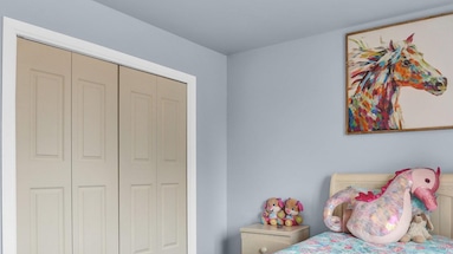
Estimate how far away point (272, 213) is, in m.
3.365
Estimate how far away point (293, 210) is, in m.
3.328
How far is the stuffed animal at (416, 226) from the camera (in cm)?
246.1
